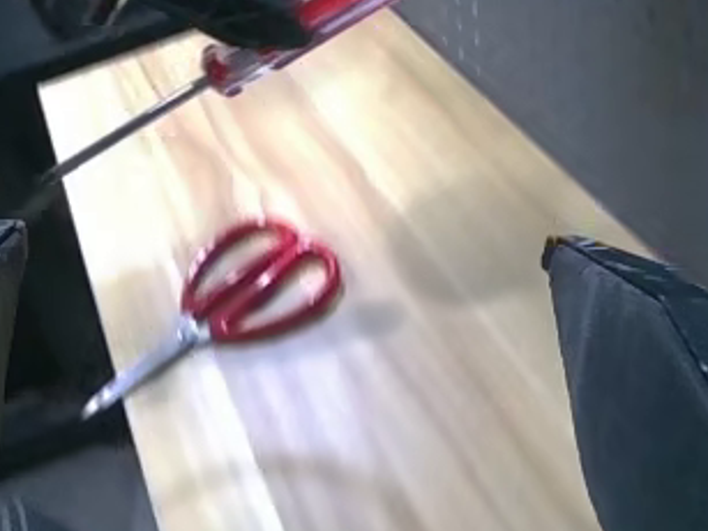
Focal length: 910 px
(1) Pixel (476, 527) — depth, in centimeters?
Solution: I'd say 41 cm.
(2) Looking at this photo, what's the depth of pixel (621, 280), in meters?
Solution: Estimated at 0.11 m.
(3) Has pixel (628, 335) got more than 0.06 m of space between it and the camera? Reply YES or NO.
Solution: YES
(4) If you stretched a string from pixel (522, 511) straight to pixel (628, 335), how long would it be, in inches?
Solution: Approximately 13 in.
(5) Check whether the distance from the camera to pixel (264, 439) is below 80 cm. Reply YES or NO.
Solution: YES
